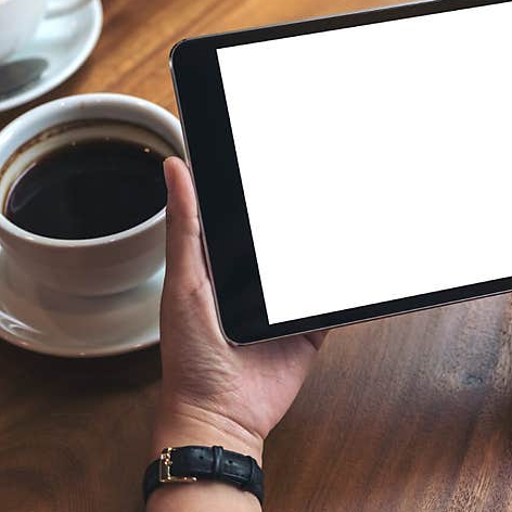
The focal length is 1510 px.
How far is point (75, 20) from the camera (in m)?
0.907
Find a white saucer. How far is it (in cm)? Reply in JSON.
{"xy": [47, 306], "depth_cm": 75.8}
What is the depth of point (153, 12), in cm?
91.4
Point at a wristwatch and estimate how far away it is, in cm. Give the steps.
Pixel: (204, 469)
Opposite edges: (146, 469), (263, 472)
Size in pixels = √((263 − 146)² + (472 − 469)²) = 117 px
Actual size ≈ 5.2 cm
Depth = focal length × actual size / size in pixels = 1510 × 5.2 / 117 = 67.1 cm
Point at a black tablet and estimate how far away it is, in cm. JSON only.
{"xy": [412, 155], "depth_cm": 69.2}
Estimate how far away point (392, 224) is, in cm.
69.2
